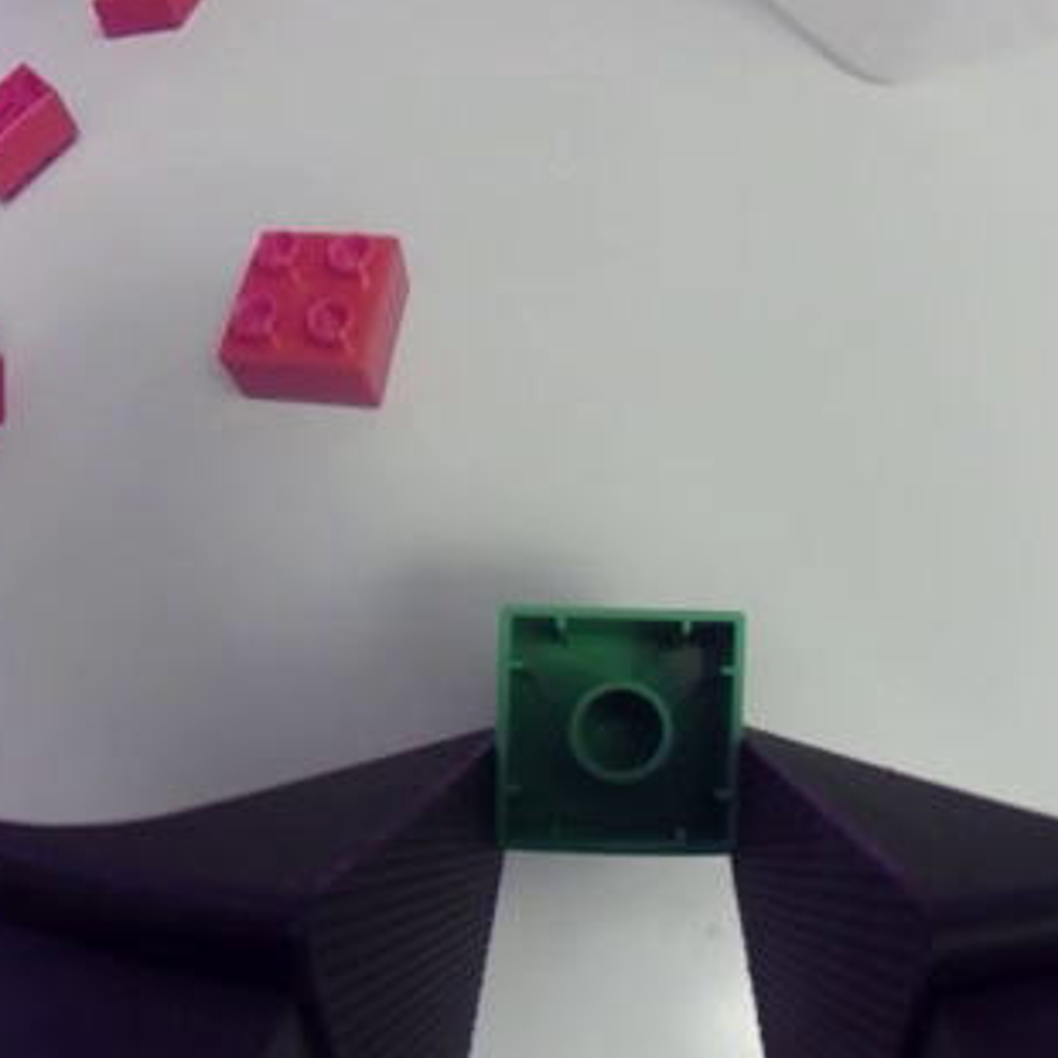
the green brick at 616,677 width: 1.2 in
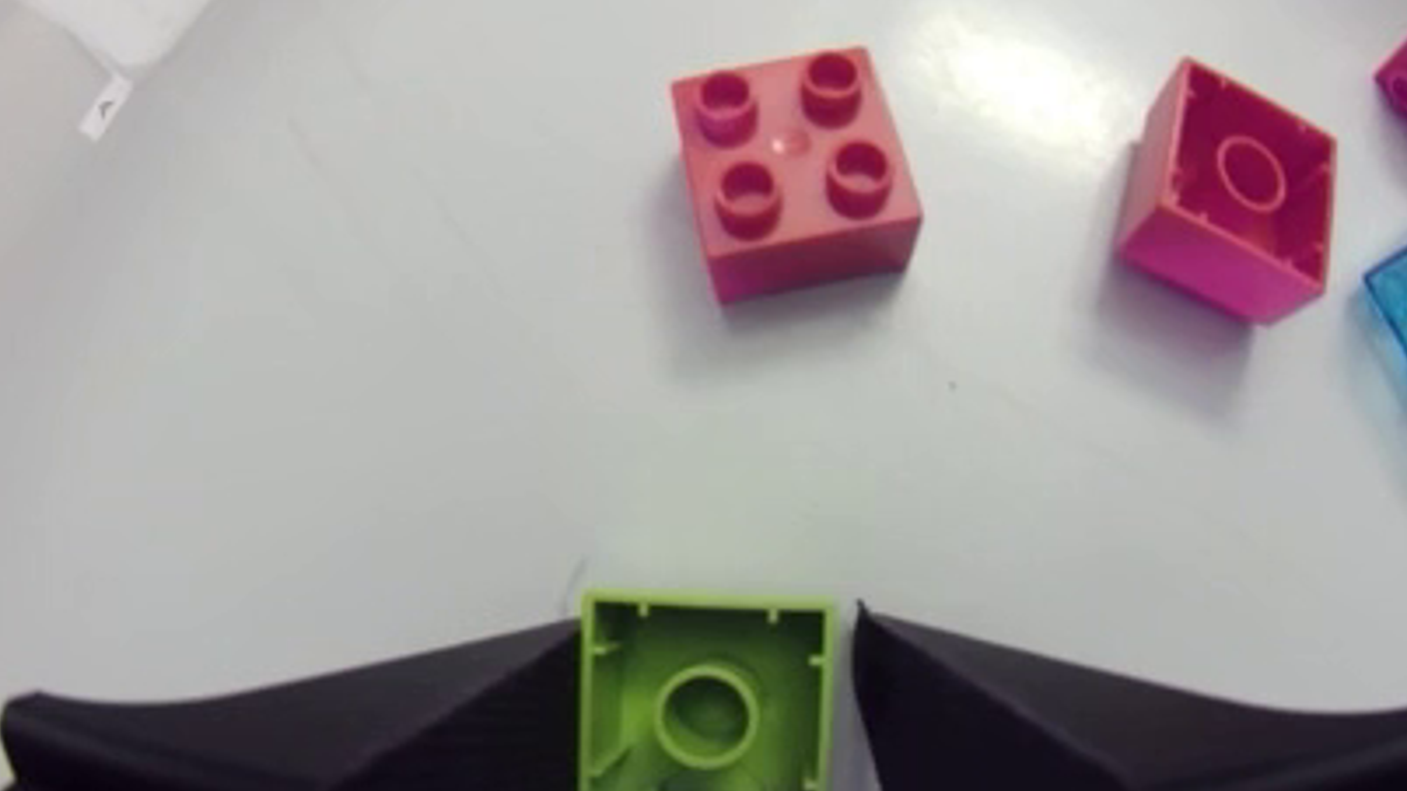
the red duplo brick at 799,173 width: 1.2 in
